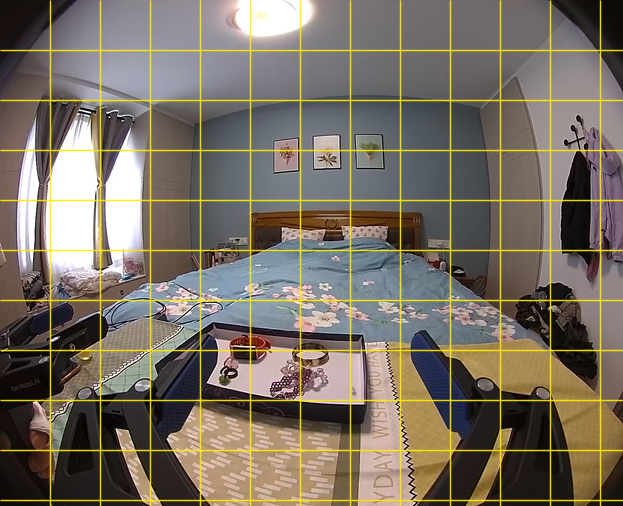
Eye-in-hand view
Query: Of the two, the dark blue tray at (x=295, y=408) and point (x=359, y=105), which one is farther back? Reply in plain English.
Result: Comparing how far the dark blue tray at (x=295, y=408) and point (x=359, y=105) are from the camera, the farther is point (x=359, y=105).
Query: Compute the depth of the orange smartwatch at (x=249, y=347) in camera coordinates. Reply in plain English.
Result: The scene depth at the orange smartwatch at (x=249, y=347) is 1.2ft.
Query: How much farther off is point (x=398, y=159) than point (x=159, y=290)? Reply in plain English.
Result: Subtracting the depth of point (x=159, y=290) from that of point (x=398, y=159) gives 3.9ft.
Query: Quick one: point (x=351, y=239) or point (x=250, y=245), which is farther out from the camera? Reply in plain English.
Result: Of point (x=250, y=245) and point (x=351, y=239), the more remote from the camera is point (x=250, y=245).
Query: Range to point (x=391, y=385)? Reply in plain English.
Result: Seen from the camera, point (x=391, y=385) lies at a depth of 1.0ft.
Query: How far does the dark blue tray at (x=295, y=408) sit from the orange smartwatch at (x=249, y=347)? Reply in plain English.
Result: The dark blue tray at (x=295, y=408) lies at a distance from the orange smartwatch at (x=249, y=347) of about 0.5ft.
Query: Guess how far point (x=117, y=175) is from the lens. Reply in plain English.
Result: The range from the camera to point (x=117, y=175) is 6.1ft.
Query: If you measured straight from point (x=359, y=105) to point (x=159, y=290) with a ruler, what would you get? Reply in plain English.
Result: Taking depth into account, point (x=359, y=105) and point (x=159, y=290) are 8.5ft apart.
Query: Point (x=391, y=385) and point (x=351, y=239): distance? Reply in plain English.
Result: In the real scene, point (x=391, y=385) and point (x=351, y=239) are separated by 6.4ft, point to point.
